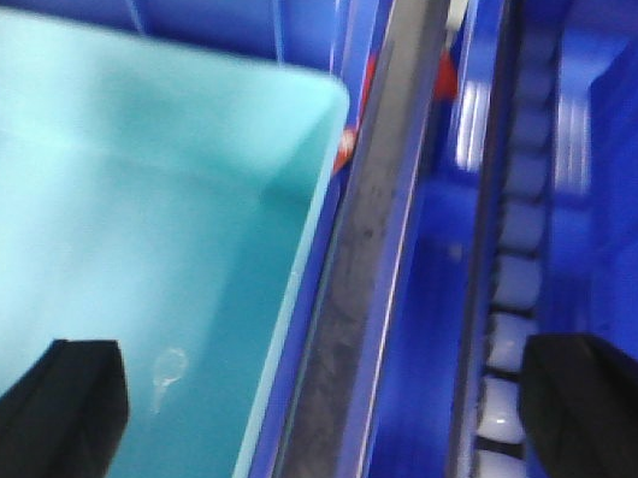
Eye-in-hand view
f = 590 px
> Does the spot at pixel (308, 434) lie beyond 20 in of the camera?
nope
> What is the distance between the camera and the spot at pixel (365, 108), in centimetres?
about 33 cm
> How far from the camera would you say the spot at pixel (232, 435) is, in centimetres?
about 29 cm
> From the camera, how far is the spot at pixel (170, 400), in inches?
about 11 in
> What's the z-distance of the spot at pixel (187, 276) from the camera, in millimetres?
about 317 mm
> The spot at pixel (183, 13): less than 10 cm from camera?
nope
